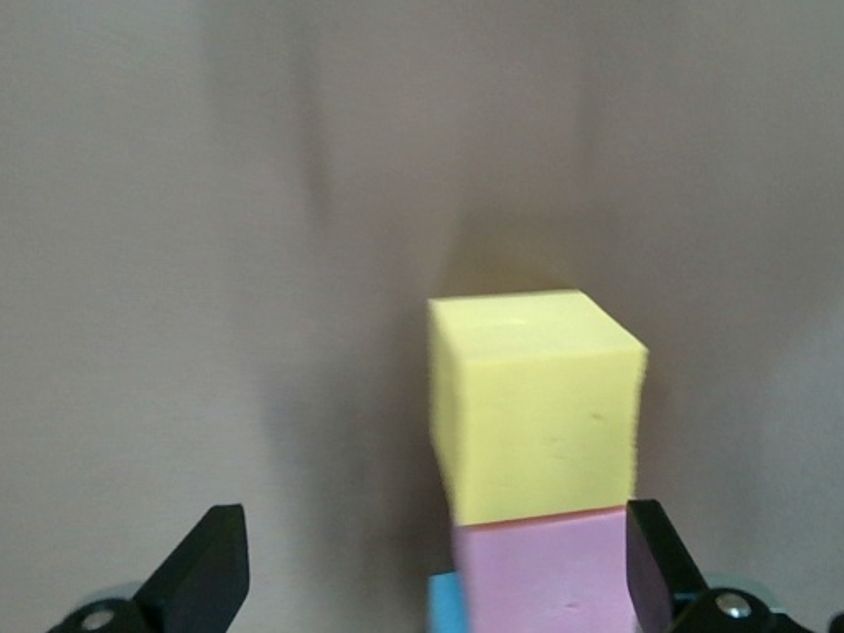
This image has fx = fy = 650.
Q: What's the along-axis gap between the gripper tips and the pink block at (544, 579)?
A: About 3.7 cm.
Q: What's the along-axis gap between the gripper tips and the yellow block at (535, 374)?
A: About 2.6 cm.
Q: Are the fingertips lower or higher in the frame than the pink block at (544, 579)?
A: Higher.
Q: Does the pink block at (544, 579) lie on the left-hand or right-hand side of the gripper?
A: Right.
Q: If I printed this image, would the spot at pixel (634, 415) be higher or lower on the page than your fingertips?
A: Higher.
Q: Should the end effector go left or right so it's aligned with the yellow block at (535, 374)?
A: Right.
